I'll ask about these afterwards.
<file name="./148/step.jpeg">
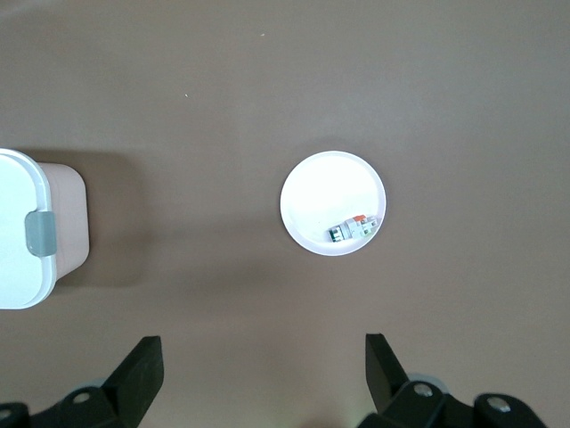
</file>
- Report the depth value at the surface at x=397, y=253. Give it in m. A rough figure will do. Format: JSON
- {"estimate_m": 0.63}
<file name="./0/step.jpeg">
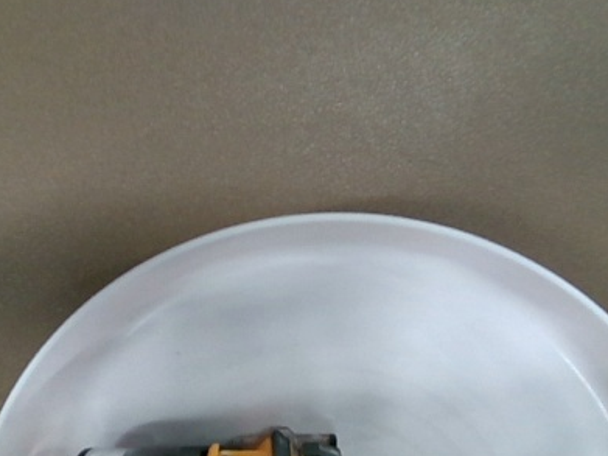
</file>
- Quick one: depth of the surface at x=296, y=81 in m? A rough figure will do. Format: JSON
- {"estimate_m": 0.15}
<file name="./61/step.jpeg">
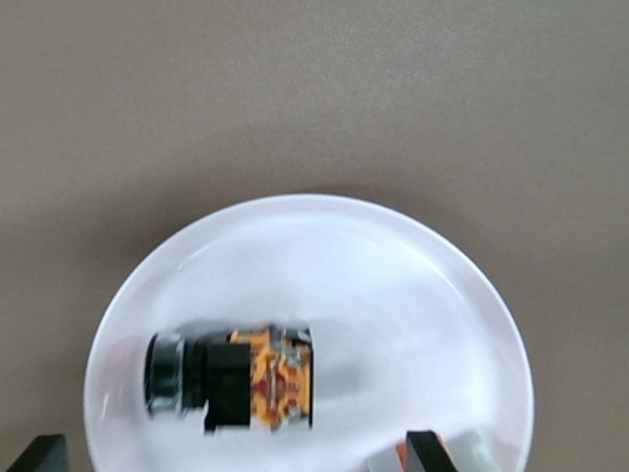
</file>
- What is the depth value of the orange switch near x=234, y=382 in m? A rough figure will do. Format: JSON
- {"estimate_m": 0.23}
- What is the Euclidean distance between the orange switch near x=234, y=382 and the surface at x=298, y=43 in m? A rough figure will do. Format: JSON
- {"estimate_m": 0.14}
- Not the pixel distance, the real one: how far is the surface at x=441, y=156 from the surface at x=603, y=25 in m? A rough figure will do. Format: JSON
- {"estimate_m": 0.08}
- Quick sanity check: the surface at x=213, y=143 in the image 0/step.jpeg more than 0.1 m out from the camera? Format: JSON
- {"estimate": true}
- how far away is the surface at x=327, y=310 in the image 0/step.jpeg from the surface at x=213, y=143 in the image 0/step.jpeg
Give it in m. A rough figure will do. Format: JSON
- {"estimate_m": 0.05}
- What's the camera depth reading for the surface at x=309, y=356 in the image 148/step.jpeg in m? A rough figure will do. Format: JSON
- {"estimate_m": 0.67}
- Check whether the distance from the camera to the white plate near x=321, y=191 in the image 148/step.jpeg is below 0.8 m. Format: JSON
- {"estimate": true}
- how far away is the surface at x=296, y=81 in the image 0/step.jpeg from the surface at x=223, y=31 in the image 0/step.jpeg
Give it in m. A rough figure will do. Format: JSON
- {"estimate_m": 0.02}
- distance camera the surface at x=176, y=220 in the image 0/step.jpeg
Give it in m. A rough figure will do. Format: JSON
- {"estimate_m": 0.16}
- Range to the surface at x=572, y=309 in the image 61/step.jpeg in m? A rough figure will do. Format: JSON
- {"estimate_m": 0.25}
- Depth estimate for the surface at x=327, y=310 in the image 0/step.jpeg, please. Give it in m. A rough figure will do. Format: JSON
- {"estimate_m": 0.15}
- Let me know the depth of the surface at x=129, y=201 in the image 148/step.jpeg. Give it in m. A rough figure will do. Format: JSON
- {"estimate_m": 0.64}
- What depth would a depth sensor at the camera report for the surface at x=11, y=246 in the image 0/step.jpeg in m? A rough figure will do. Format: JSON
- {"estimate_m": 0.16}
